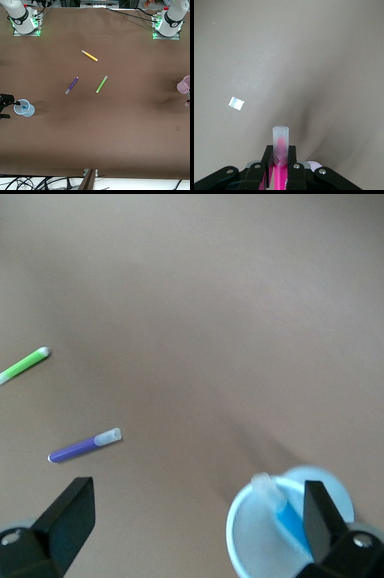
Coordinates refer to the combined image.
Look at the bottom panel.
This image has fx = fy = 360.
Operator: Tell me how to nudge the arm so it's aiming right at the cup near (250, 541). (in metres) Answer in a sentence.
Robot: Aiming the tool tip at the cup near (250, 541) without moving forward requires 0.033 m right and 0.113 m down.
Operator: By how much should the gripper move forward to bring its tips level with the cup near (250, 541)? (in metres) Answer in a sentence.
Robot: The forward offset of the cup near (250, 541) from the gripper's fingertips along the tool axis is 0.128 m.
